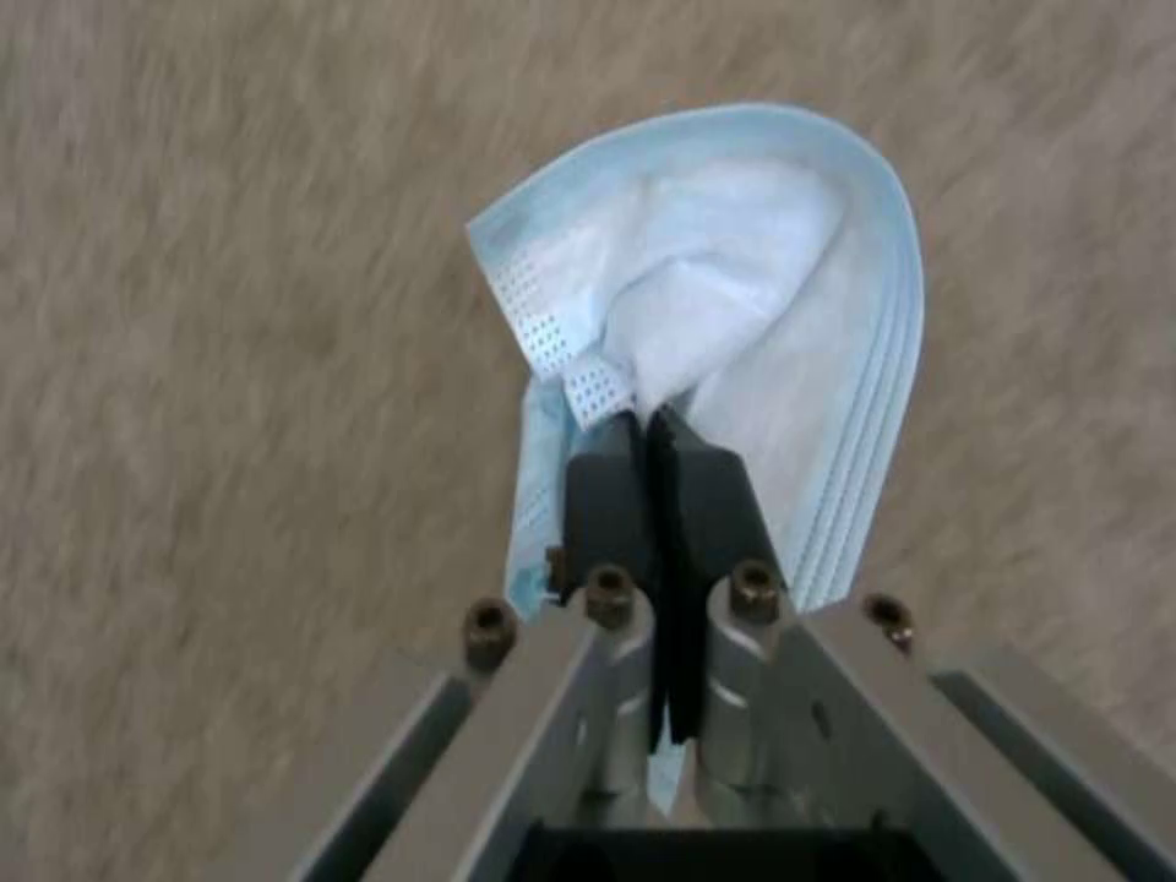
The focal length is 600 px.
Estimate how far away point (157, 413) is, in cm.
17.7
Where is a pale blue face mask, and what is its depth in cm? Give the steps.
Position in the image: (757, 210)
Edge pixels: (531, 382), (919, 342)
Size in the image = sqrt((919 - 531)^2 + (382 - 342)^2) = 390 px
Physical size ≈ 10.2 cm
Distance from the camera = focal length * physical size / size in the image = 600 * 10.2 / 390 = 15.7 cm
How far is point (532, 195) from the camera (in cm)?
15.5
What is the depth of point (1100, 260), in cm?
17.6
